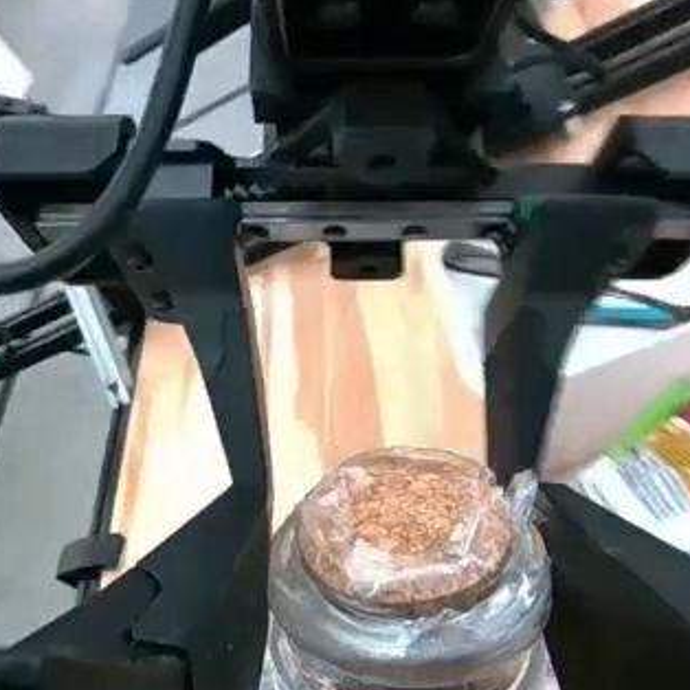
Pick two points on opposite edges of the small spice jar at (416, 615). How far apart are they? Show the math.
True size ≈ 3.3 cm
Edges: (275, 615), (546, 615)
Size in the image = 546 - 275 = 271 px
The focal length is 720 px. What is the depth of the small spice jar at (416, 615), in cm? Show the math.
Distance from the camera = focal length × true size / size in the image = 720 × 3.3 / 271 = 8.8 cm
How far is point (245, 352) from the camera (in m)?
0.160
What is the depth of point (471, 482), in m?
0.096
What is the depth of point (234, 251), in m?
0.160
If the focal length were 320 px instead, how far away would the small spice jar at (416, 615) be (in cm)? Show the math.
Distance from the camera = focal length × true size / size in the image = 320 × 3.3 / 271 = 3.9 cm
